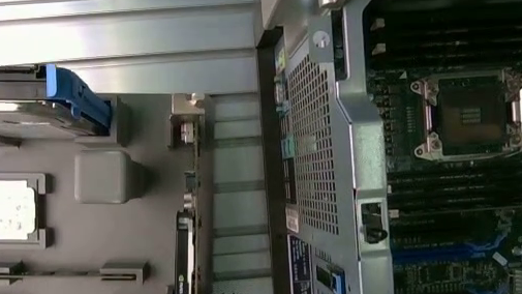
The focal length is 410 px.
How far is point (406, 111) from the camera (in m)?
0.34
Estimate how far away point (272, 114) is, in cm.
34.4
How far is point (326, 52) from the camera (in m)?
0.21
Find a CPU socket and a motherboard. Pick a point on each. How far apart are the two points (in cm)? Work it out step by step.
CPU socket: at (470, 110), depth ≈ 34.5 cm
Motherboard: at (446, 72), depth ≈ 34.4 cm
Offset in the image plane ≈ 3.8 cm
Depth offset = 34.5 - 34.4 = 0.1 cm
Total distance = √(offset in the image plane² + depth offset²) = √(3.8² + 0.1²) = 3.8 cm
